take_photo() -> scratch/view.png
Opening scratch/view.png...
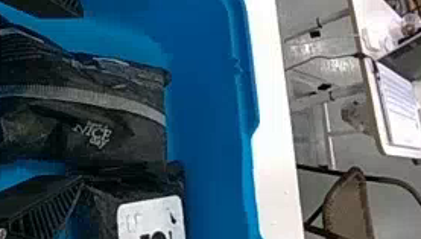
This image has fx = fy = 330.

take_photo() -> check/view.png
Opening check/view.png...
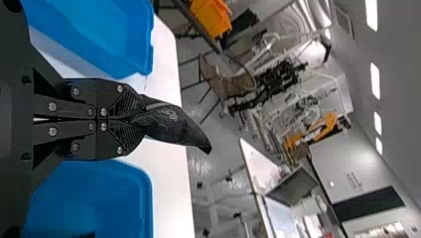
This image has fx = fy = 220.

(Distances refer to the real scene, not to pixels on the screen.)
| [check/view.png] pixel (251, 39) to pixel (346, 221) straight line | 247.4 in. |
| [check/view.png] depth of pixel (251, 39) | 204.6 in. |
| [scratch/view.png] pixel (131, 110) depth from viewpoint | 7.8 in. |
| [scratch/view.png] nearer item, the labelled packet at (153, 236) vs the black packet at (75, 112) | The black packet. |
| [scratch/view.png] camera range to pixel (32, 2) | 5.4 in. |
